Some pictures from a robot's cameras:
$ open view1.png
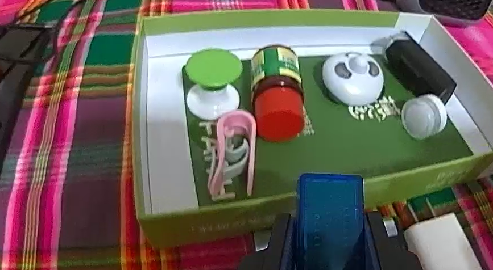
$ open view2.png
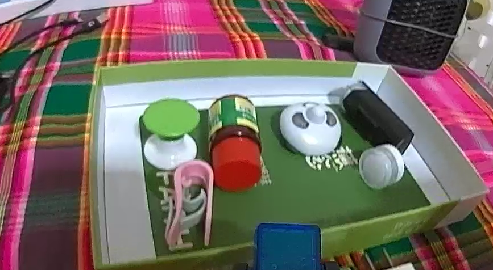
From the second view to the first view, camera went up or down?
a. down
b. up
a
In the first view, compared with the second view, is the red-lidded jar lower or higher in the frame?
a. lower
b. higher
b
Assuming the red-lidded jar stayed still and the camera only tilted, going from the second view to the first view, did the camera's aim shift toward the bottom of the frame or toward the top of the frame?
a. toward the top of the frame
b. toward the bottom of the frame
b
